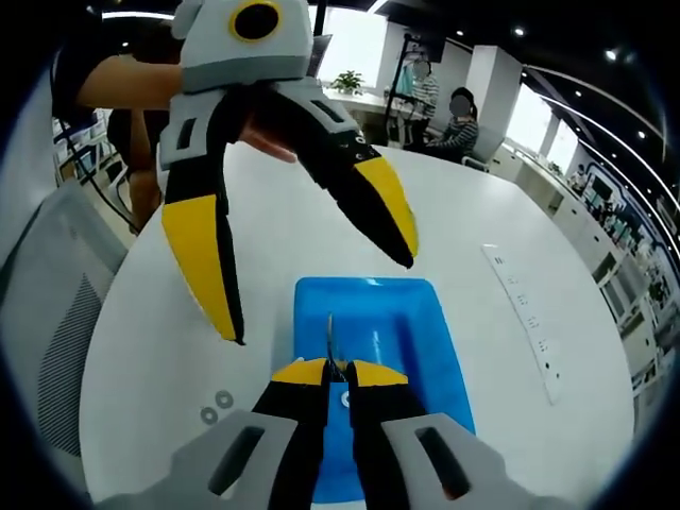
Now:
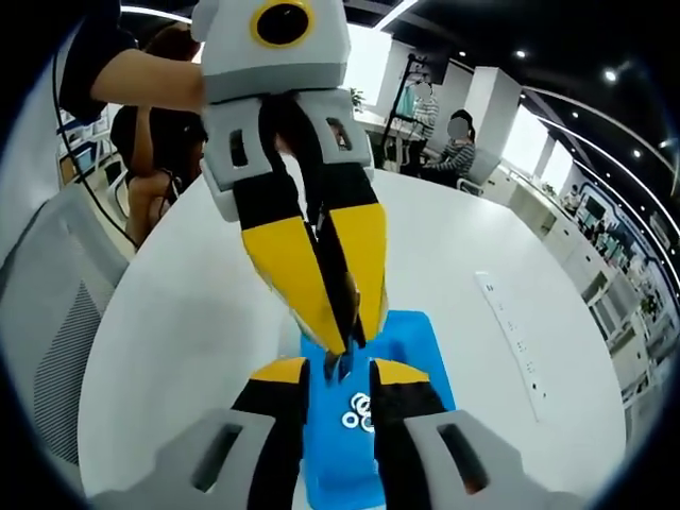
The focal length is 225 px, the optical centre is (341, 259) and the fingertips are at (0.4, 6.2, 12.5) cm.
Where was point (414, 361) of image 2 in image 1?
[418, 335]
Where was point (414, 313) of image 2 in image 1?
[418, 282]
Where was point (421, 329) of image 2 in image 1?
[425, 300]
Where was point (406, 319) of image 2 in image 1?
[409, 288]
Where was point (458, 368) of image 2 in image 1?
[467, 342]
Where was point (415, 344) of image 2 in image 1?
[420, 316]
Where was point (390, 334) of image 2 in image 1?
[393, 304]
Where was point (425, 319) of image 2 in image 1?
[430, 288]
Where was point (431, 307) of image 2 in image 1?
[437, 278]
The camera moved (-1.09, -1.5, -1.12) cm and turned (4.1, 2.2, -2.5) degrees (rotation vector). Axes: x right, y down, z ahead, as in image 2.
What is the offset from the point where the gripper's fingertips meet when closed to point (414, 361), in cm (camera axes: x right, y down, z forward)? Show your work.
Same point in image 1: (418, 335)
Lens distortion: too large to triangulate
Depth ≈ 20.3 cm
Right of the camera ≈ 7.5 cm
Down from the camera ≈ 10.4 cm
Offset = (right, down, depth) - fingertips = (7.5, 10.4, 20.3) - (0.4, 6.2, 12.5) = (7.1, 4.2, 7.8) cm
Between the fingers? no
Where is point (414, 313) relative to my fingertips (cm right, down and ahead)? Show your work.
Same point in image 1: (418, 282)
Lens distortion: too large to triangulate
Depth ≈ 20.7 cm
Right of the camera ≈ 7.2 cm
Down from the camera ≈ 5.3 cm
Offset = (right, down, depth) - fingertips = (7.2, 5.3, 20.7) - (0.4, 6.2, 12.5) = (6.8, -0.9, 8.2) cm
Between the fingers? no
